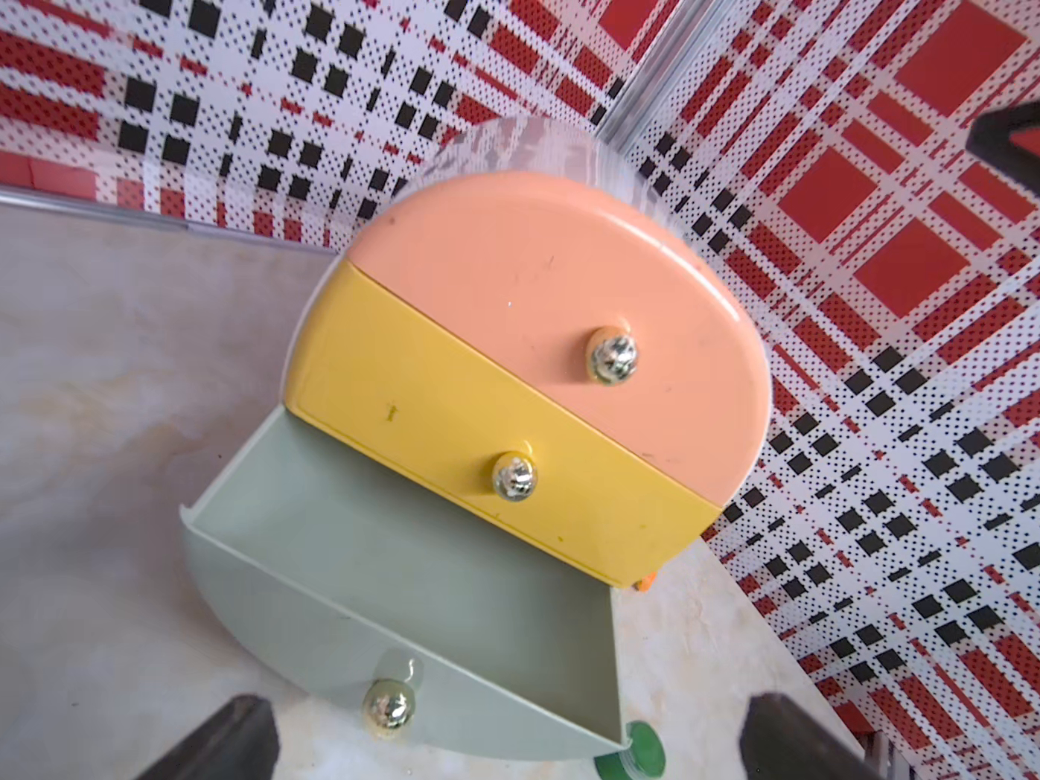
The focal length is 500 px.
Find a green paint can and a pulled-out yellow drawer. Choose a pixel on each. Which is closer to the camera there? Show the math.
Green paint can: pixel (627, 770), depth: about 32.2 cm
Pulled-out yellow drawer: pixel (388, 382), depth: about 22.8 cm
Compare the depths: 22.8 < 32.2
Closer: pulled-out yellow drawer
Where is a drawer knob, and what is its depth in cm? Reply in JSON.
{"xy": [612, 348], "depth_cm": 20.1}
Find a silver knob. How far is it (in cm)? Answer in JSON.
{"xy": [388, 705], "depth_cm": 21.7}
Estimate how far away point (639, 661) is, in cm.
42.7
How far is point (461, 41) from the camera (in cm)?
48.8
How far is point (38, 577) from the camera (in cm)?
22.7
